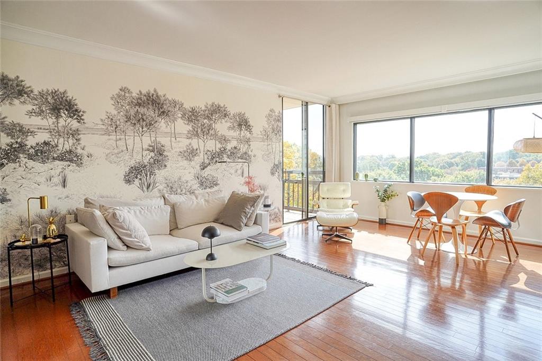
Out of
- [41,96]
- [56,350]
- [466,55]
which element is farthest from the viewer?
[466,55]

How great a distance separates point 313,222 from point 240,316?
3.96 m

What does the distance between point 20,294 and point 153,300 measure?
139 centimetres

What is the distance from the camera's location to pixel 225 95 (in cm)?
476

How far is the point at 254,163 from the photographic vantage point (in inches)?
207

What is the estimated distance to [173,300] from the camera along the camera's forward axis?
273 centimetres

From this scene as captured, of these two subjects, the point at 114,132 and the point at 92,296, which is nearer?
the point at 92,296

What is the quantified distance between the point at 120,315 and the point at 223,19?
2.87 m

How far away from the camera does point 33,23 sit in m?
2.90

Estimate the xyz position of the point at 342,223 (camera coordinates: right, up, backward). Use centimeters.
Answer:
(115, -69, -466)

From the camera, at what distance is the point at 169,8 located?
105 inches

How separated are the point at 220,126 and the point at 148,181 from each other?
57.0 inches

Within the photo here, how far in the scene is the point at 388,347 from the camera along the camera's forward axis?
6.70 feet

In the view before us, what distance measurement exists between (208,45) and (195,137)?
1393 millimetres

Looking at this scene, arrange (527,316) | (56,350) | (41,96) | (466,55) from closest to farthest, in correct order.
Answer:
(56,350)
(527,316)
(41,96)
(466,55)

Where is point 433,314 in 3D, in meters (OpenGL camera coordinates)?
(1.37, -1.13, -2.46)

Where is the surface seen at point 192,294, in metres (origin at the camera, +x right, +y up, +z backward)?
(-0.76, -1.12, -2.86)

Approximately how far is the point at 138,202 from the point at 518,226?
513 centimetres

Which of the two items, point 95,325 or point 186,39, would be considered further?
point 186,39

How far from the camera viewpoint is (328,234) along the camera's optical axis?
197 inches

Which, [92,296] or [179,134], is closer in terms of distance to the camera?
[92,296]

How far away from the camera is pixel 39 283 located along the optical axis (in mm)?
3160

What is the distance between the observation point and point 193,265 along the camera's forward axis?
100 inches
